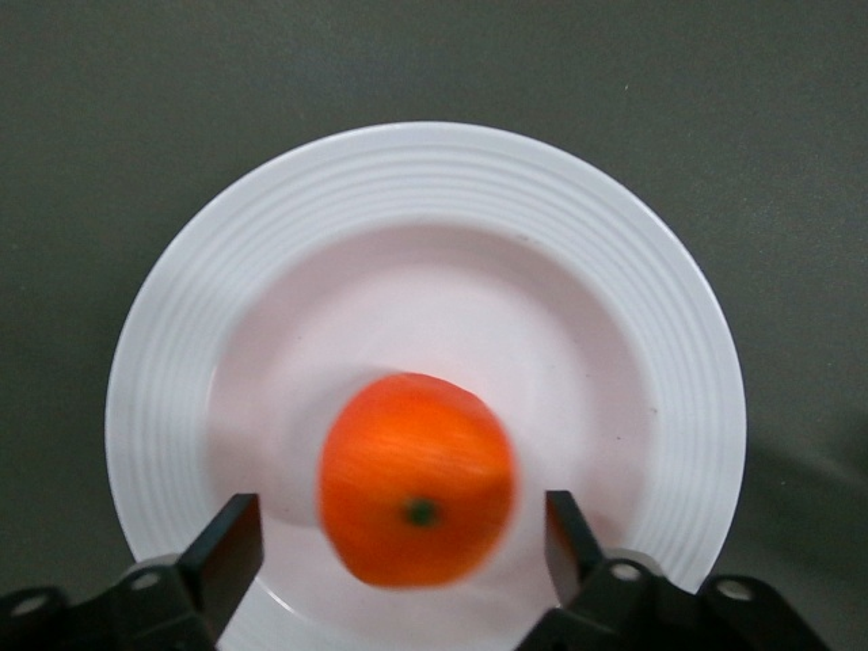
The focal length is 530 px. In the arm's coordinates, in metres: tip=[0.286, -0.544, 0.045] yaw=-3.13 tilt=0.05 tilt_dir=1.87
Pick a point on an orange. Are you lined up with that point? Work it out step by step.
Orange: at (417, 479)
Spot straight below the gripper: (405, 529)
Gap right in the picture ~ 0.005 m
Gap up in the picture ~ 0.022 m
Picture right, in the arm's axes = (cos(yaw), sin(yaw)) = (cos(-3.13), sin(-3.13)) = (-1.000, -0.012)
Picture up, in the arm's axes = (-sin(yaw), cos(yaw)) = (0.012, -1.000)
Move = gap right * picture right + gap up * picture up = 0.005 * (-1.000, -0.012) + 0.022 * (0.012, -1.000) = (-0.005, -0.022) m
Goal = tip + move = (0.286, -0.544) + (-0.005, -0.022) = (0.281, -0.566) m
Length of the move = sqrt((-0.005)**2 + (-0.022)**2) = 0.023 m
Lined up (within 0.02 m)? 0.023 >= 0.02, so no
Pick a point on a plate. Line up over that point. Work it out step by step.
Plate: at (217, 312)
Spot straight below the gripper: (405, 529)
Gap right in the picture ~ -0.065 m
Gap up in the picture ~ 0.067 m
Picture right, in the arm's axes = (cos(yaw), sin(yaw)) = (cos(-3.13), sin(-3.13)) = (-1.000, -0.012)
Picture up, in the arm's axes = (-sin(yaw), cos(yaw)) = (0.012, -1.000)
Move = gap right * picture right + gap up * picture up = -0.065 * (-1.000, -0.012) + 0.067 * (0.012, -1.000) = (0.066, -0.066) m
Goal = tip + move = (0.286, -0.544) + (0.066, -0.066) = (0.352, -0.610) m
Length of the move = sqrt(0.066**2 + (-0.066)**2) = 0.093 m
Lined up before moving (within 0.02 m)? 0.093 >= 0.02, so no
